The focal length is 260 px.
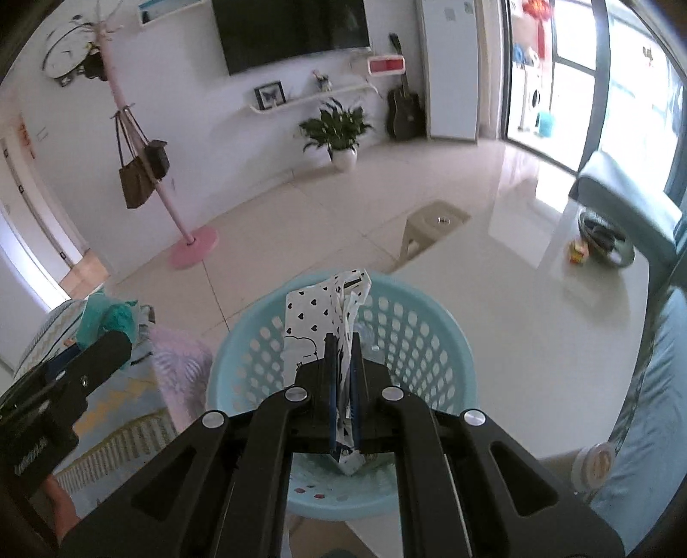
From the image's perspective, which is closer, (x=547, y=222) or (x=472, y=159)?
(x=547, y=222)

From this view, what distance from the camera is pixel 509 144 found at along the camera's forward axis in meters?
2.00

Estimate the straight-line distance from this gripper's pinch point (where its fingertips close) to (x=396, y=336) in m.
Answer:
0.23

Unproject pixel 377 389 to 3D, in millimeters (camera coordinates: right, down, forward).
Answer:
(11, 37, 83)

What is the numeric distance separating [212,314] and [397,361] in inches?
40.23

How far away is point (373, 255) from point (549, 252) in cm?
79.4

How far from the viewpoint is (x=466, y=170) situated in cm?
167.8

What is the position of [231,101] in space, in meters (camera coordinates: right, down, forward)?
(-0.691, -1.100, 1.253)

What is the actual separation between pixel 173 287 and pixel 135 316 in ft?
4.28

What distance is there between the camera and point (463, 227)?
0.67m

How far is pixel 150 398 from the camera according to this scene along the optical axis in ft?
0.50

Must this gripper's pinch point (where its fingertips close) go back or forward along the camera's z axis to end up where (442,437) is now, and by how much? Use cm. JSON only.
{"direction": "back", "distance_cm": 6.5}

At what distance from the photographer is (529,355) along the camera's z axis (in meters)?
0.41

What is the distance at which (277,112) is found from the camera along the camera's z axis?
4.823ft

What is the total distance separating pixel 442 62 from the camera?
1.49 meters

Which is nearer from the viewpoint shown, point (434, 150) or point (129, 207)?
point (129, 207)

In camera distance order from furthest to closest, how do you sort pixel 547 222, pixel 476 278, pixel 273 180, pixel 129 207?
pixel 273 180 → pixel 129 207 → pixel 547 222 → pixel 476 278

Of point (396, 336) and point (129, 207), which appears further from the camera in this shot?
point (129, 207)

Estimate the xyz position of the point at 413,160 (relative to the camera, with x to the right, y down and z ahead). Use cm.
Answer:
(53.7, -91.1, 182.8)

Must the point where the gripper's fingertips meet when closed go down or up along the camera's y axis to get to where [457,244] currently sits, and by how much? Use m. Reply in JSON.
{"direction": "up", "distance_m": 0.128}

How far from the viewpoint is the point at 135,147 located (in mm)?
925

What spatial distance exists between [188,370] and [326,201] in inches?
57.80

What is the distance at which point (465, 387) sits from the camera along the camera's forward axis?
210 mm

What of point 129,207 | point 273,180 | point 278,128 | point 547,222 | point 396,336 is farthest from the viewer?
point 273,180

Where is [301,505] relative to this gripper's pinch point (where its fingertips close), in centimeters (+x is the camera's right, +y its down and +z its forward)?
(-3.5, 14.8, 2.5)

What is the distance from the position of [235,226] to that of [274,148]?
0.61m

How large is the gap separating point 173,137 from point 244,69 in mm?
594
